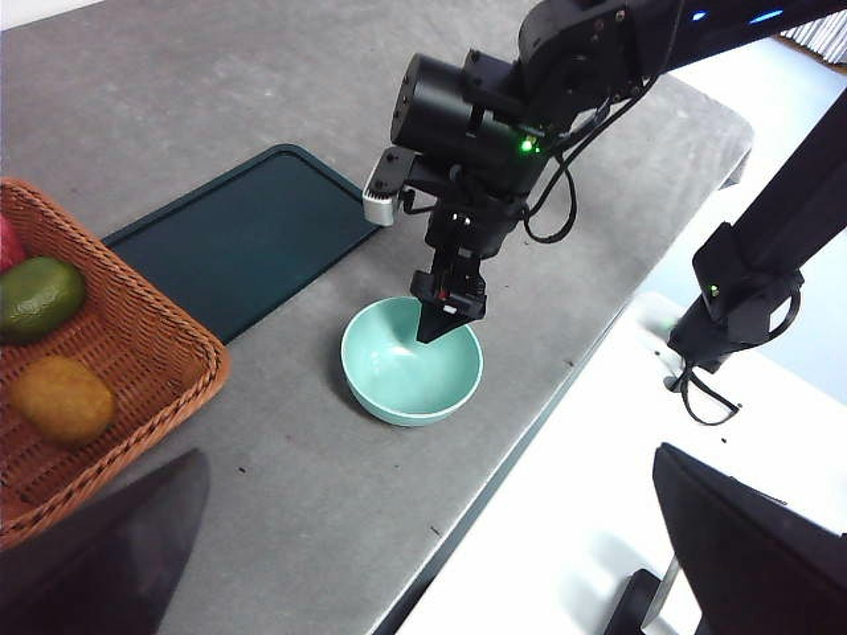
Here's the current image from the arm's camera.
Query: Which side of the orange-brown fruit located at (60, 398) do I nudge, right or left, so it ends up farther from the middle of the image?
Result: right
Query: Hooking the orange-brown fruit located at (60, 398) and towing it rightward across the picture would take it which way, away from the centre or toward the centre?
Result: toward the centre
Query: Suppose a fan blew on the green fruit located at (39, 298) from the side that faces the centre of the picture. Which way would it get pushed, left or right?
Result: left
